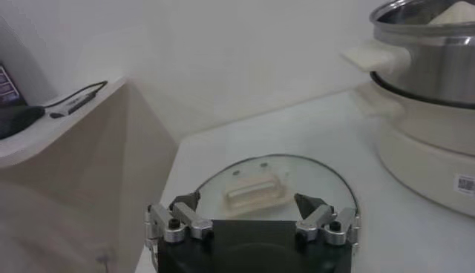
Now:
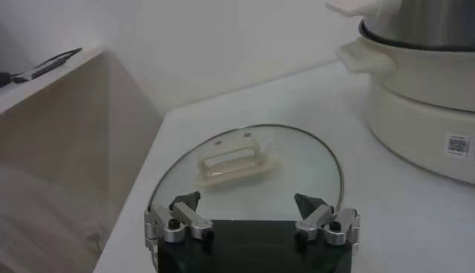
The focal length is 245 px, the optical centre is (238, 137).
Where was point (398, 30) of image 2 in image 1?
[409, 83]
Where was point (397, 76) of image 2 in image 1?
[408, 121]
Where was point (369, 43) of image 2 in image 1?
[381, 90]
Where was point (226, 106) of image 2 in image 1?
[241, 134]
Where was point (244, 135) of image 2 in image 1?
[261, 165]
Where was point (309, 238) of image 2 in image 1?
on the gripper
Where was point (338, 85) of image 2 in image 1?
[347, 116]
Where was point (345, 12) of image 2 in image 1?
[361, 68]
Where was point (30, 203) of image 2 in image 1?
[42, 225]
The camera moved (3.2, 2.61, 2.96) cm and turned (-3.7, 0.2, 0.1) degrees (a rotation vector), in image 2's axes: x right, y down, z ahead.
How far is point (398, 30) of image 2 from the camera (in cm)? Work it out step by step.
Same point in image 1: (409, 83)
Lens distortion: small
With the camera's turn undone = (409, 83) rotated by (3.7, -0.2, -0.1) degrees = (410, 66)
Shift in y = 66 − 30 = 36 px
Pixels from centre = 66 − 137 = -71 px
Depth = (focal length × move down − pixels from centre × move ahead) ÷ shift = (245 × 2.61 − (-71) × 2.96) ÷ 36 = (639.45 − (-210.16)) ÷ 36 = 849.61 ÷ 36 = 23.6 cm
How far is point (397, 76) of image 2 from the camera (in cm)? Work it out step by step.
Same point in image 1: (408, 121)
Lens distortion: small
With the camera's turn undone = (408, 121) rotated by (3.7, -0.2, -0.1) degrees = (408, 105)
Shift in y = 105 − 76 = 29 px
Pixels from centre = 105 − 137 = -32 px
Depth = (focal length × move down − pixels from centre × move ahead) ÷ shift = (245 × 2.61 − (-32) × 2.96) ÷ 29 = (639.45 − (-94.72)) ÷ 29 = 734.17 ÷ 29 = 25.3 cm
